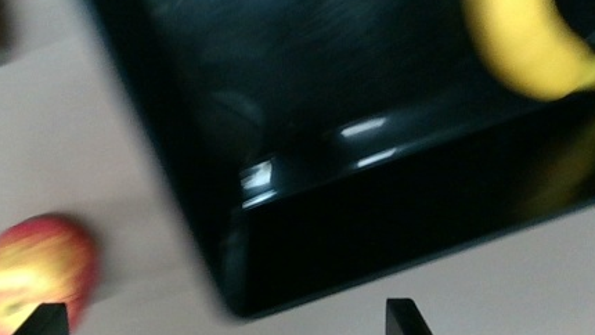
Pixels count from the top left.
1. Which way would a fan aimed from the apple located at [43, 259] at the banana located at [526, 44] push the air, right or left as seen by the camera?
Right.
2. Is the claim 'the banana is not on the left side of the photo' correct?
Yes.
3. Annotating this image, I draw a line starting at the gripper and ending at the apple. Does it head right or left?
Left.
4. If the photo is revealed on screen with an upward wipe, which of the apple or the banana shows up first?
The apple.
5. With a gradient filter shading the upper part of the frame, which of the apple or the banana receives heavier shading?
The banana.
